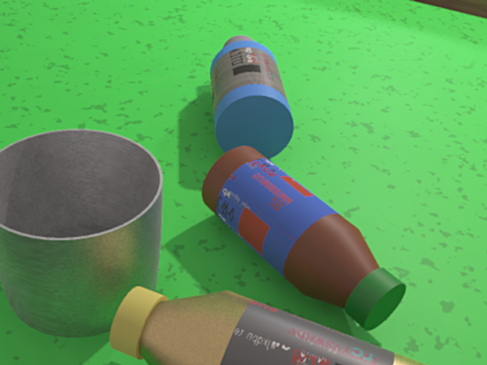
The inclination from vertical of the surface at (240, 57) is 74°.
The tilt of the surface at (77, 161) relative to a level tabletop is 89°.
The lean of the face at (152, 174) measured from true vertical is 0°.
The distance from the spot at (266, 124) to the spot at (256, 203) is 9 centimeters.
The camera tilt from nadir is 53°.
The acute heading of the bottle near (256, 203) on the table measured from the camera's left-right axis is 51°.
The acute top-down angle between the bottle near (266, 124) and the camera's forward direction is 9°.
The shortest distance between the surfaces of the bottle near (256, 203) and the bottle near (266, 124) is 4 centimeters.
